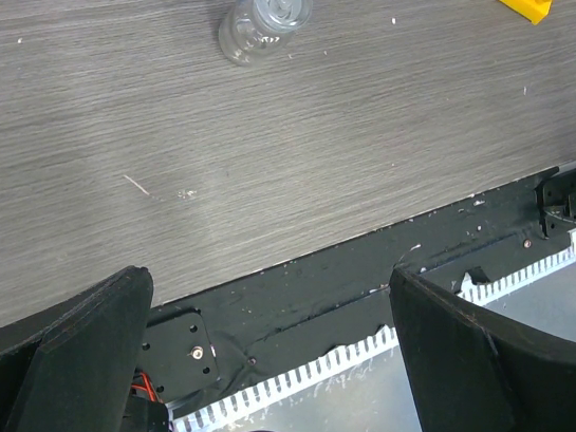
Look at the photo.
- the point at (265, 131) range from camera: 359 mm
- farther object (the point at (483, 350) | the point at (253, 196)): the point at (253, 196)
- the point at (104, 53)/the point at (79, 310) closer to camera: the point at (79, 310)
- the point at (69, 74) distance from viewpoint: 297 mm
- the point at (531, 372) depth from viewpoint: 69 mm
